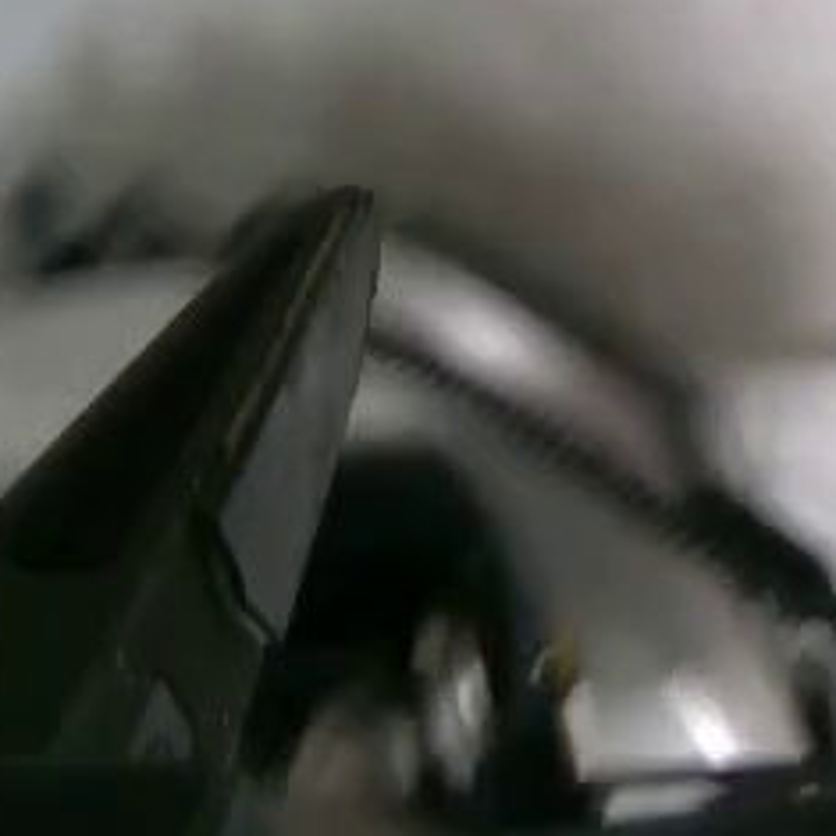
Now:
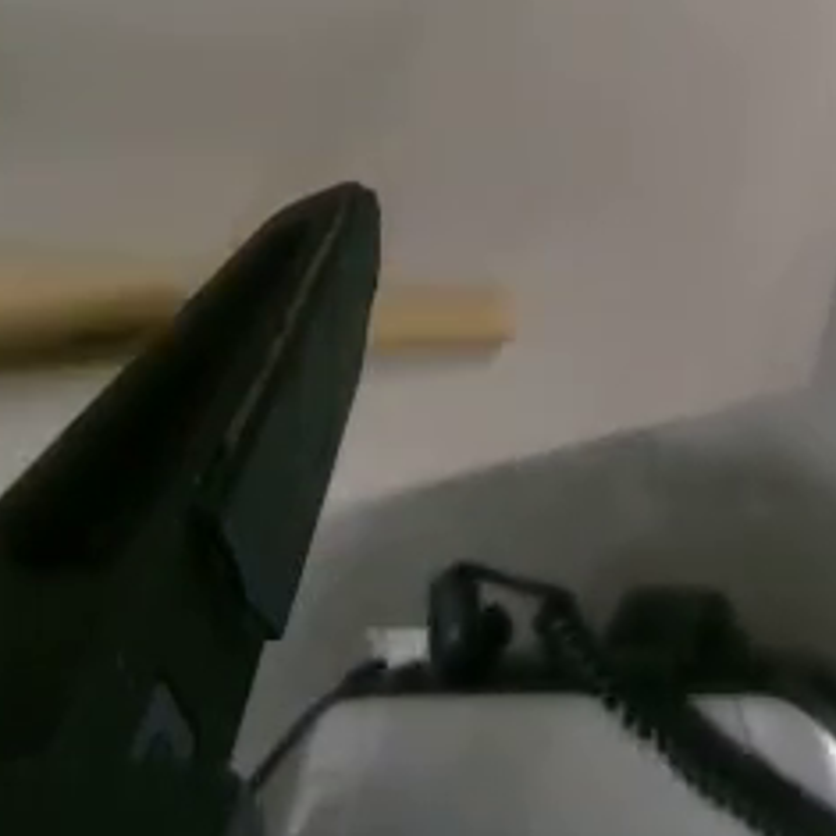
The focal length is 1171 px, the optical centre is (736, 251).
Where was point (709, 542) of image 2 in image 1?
[321, 156]
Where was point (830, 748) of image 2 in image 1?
[408, 286]
